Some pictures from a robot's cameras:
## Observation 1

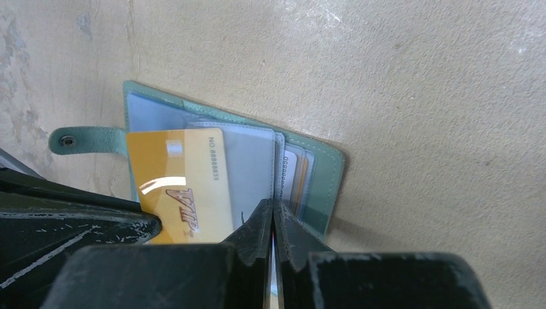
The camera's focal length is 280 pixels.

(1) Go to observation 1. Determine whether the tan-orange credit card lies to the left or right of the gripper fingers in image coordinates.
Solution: left
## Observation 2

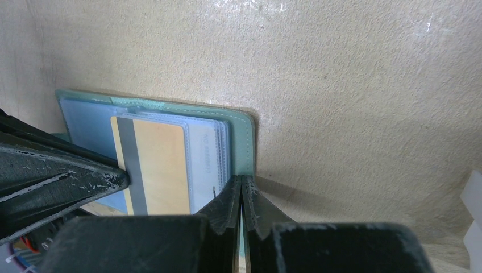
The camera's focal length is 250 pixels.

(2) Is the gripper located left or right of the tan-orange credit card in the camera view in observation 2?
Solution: right
